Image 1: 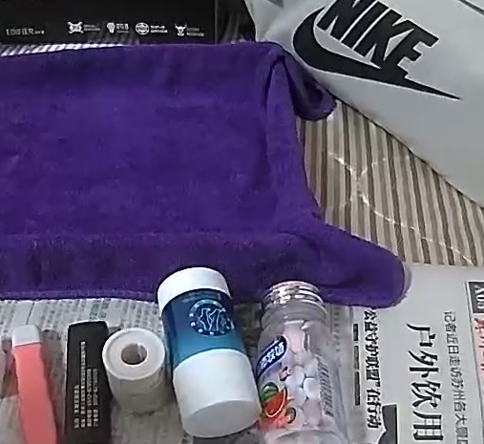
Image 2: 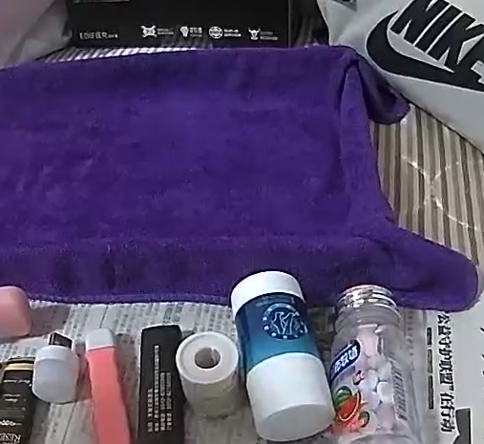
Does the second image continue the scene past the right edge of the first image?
No
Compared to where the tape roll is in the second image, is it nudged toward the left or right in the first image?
Left
